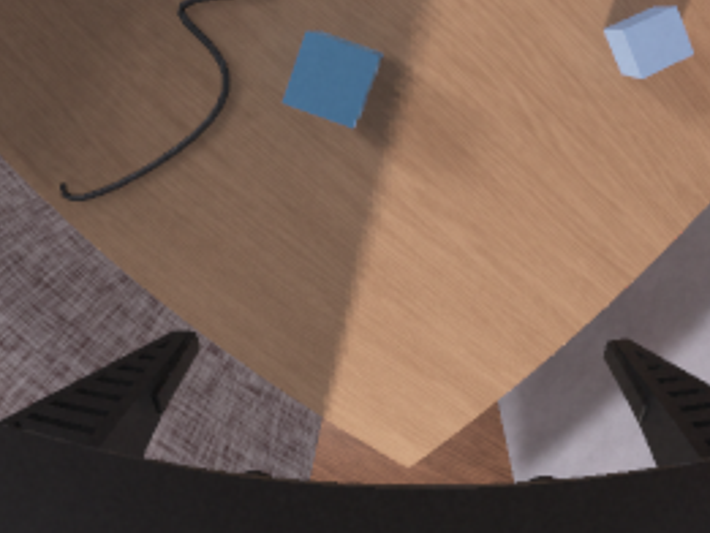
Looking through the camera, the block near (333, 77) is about 309mm away.
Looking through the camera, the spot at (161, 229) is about 429mm away.
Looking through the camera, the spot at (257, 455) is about 714mm away.
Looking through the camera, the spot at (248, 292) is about 446mm away.
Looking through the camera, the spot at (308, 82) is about 313mm away.
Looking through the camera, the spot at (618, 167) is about 361mm away.
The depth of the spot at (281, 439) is 772mm.
